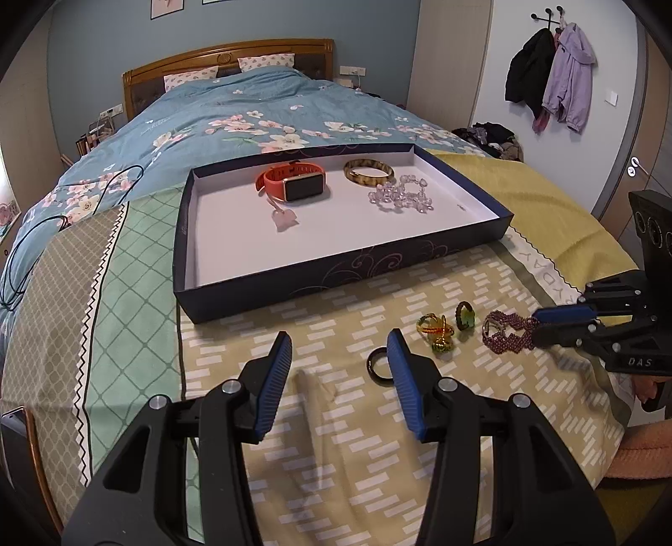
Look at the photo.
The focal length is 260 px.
Compute the depth of the tray located at 336,273 in camera coordinates.
a) 49.0 cm
b) 16.6 cm
c) 34.2 cm
d) 23.8 cm
b) 16.6 cm

Assess if pixel 415,300 is at a larger distance from the camera than the orange watch located at 294,185.
a) No
b) Yes
a) No

Need the farther of pixel 473,376 and pixel 429,158 from the camera.
a) pixel 473,376
b) pixel 429,158
b) pixel 429,158

How far is pixel 263,412 from me, looking through this camera?
a) 14.5 cm
b) 57.3 cm
c) 7.3 cm
d) 28.8 cm
c) 7.3 cm

